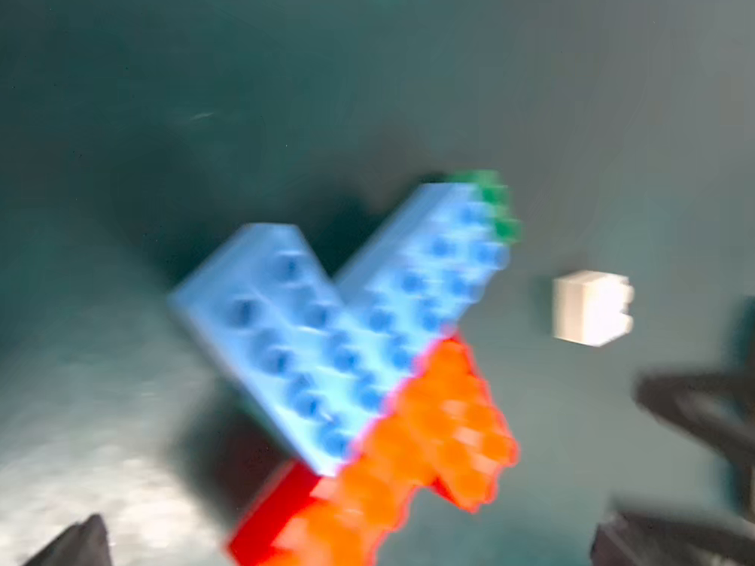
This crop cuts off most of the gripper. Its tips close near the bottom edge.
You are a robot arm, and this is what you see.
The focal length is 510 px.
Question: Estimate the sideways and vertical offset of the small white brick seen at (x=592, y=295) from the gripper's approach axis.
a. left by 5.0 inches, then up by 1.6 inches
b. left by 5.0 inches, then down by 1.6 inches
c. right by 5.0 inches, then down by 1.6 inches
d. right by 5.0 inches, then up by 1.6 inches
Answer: c

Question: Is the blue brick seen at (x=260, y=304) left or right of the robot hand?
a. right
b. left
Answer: b

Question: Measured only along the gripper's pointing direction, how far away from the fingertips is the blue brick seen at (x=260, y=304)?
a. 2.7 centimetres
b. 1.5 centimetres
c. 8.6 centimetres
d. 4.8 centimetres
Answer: d

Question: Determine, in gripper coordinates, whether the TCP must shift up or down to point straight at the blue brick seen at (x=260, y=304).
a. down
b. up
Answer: b

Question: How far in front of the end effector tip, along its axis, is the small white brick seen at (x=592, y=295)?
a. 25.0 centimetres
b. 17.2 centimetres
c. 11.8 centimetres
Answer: b

